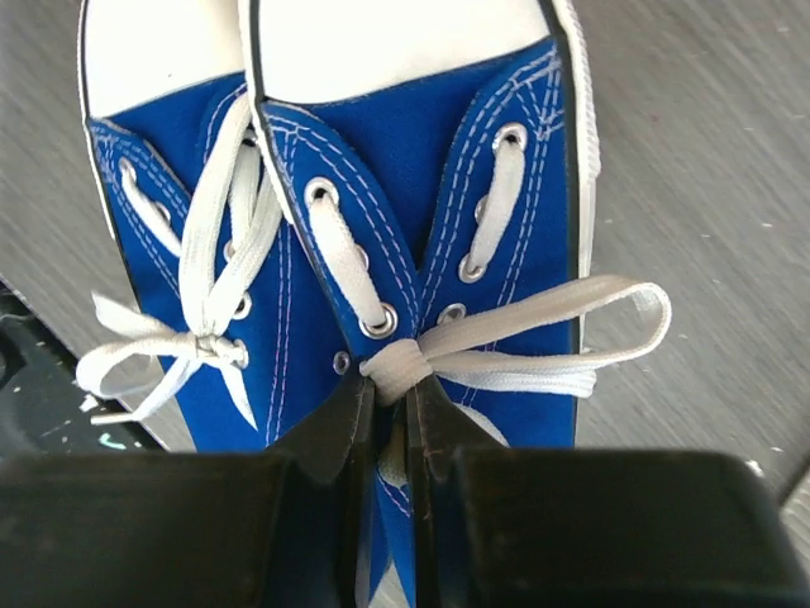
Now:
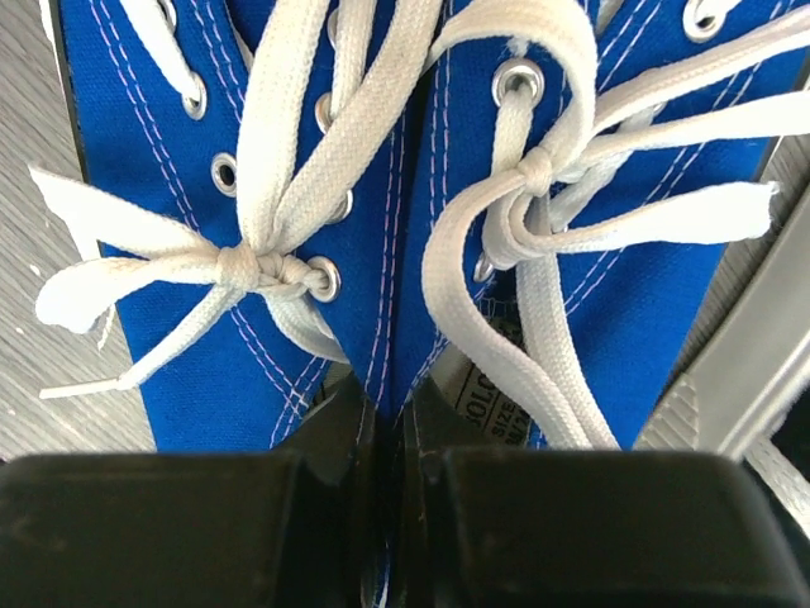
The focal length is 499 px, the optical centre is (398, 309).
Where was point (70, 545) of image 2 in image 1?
on the gripper
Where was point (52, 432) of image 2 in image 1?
hidden
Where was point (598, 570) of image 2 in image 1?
on the gripper
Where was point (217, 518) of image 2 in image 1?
on the gripper
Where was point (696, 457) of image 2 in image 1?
on the gripper
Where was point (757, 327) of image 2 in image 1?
out of view
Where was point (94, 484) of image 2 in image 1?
on the gripper
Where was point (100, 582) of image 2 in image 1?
on the gripper
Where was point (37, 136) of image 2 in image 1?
hidden
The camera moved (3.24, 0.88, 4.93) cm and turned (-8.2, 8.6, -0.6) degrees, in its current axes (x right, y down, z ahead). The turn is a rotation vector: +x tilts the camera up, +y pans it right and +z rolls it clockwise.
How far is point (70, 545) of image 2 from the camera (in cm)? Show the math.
Same point in image 1: it moves with the camera, so can't triangulate
Estimated depth: about 3.0 cm
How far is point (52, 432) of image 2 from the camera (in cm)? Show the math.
Same point in image 1: hidden, so can't triangulate
Estimated depth: about 17.6 cm
